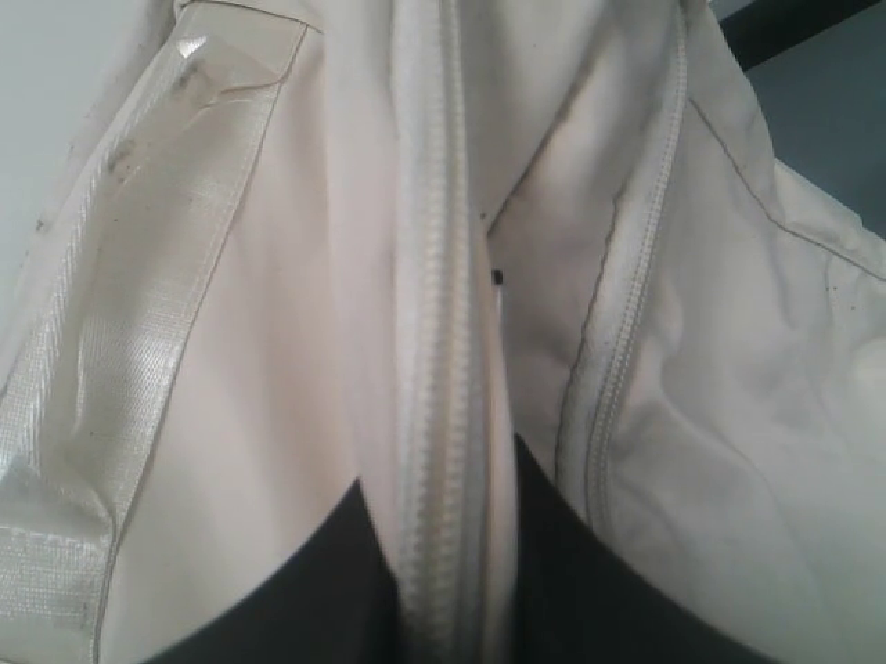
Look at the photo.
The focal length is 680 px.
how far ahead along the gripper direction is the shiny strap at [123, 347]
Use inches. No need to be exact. 3in
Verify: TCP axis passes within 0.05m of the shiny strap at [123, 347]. no
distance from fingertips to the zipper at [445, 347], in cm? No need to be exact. 4cm
